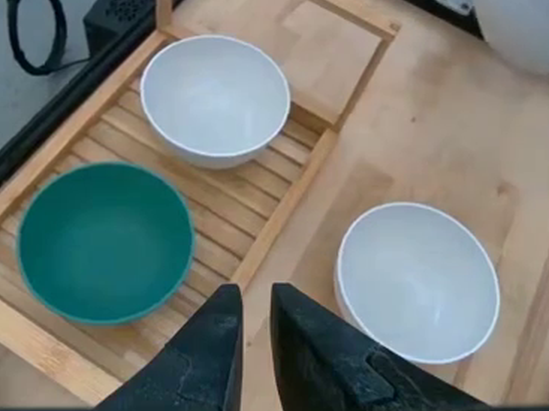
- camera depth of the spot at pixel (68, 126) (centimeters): 49.9
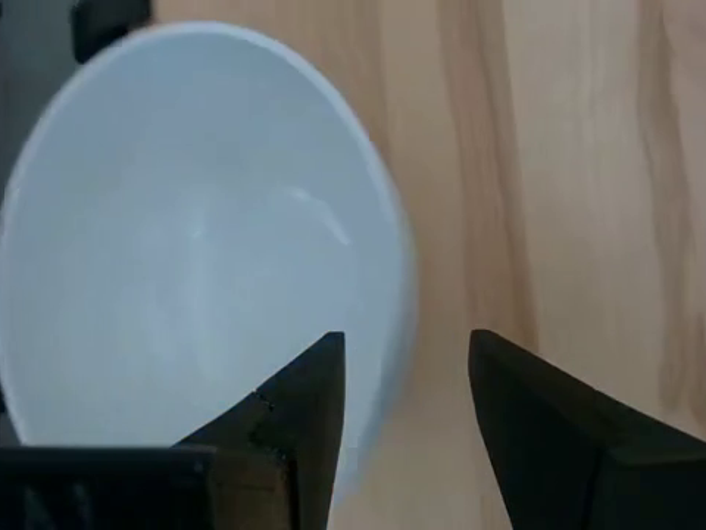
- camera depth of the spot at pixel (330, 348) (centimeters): 9.3
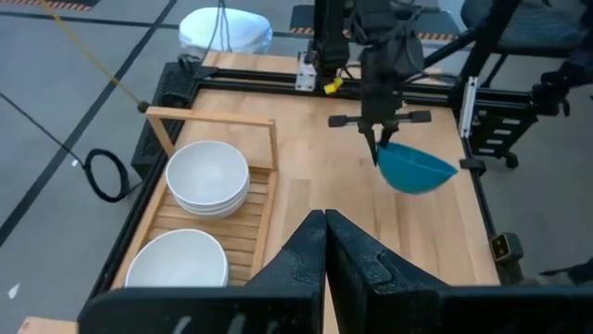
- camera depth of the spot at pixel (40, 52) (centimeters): 229.8
